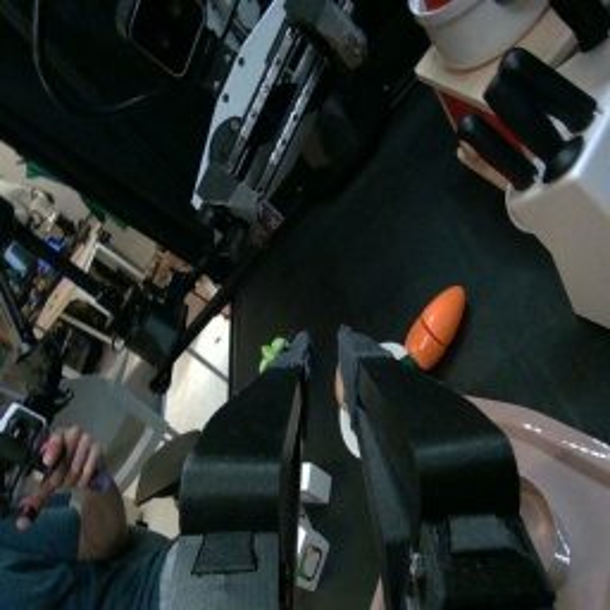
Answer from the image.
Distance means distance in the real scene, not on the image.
Q: How far are point (463,249) and point (468,430) from each other? Round it.
A: roughly 38 cm
Q: From this vantage point, how far off is the orange carrot located at (437,327)? Round it.
A: roughly 37 cm
Q: what is distance of point (351,475) to the camera
Round it.
A: roughly 39 cm
